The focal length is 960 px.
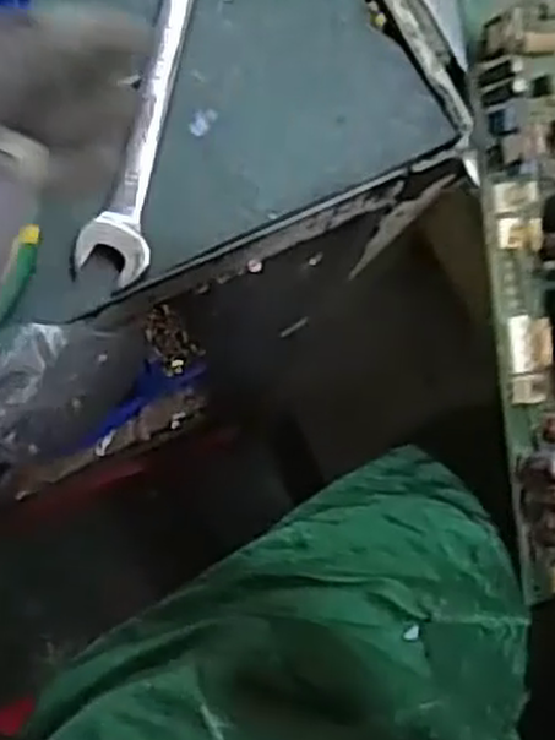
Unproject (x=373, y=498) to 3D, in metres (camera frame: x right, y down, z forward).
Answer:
(0.056, 0.078, 0.581)

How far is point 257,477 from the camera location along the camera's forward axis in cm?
110.5

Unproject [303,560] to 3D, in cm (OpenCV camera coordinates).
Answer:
(1.4, 11.1, 55.5)

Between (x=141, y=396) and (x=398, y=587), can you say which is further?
(x=141, y=396)

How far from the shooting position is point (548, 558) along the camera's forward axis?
0.973 feet

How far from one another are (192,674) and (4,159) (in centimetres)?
26.4

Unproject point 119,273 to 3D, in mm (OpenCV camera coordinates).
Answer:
(-73, -44, 442)

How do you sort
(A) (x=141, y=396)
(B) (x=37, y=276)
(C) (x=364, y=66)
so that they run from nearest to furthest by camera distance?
(B) (x=37, y=276) < (C) (x=364, y=66) < (A) (x=141, y=396)

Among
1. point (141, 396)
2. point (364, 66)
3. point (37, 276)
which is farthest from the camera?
point (141, 396)

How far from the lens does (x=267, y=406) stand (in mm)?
1090

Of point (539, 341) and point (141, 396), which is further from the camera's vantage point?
point (141, 396)

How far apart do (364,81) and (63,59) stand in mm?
239

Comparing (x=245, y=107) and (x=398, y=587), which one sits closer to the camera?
(x=245, y=107)

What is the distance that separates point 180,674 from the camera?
17.40 inches

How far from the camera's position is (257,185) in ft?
1.534

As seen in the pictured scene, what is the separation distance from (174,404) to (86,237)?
1.332ft

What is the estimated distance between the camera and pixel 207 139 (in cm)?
47.0

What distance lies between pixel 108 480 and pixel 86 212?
67.0 centimetres

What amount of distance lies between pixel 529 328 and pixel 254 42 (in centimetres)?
25.5

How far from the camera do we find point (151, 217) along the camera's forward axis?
0.452m

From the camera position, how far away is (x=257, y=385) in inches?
42.74

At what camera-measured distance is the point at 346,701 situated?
481 mm

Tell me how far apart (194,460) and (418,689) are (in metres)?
0.592
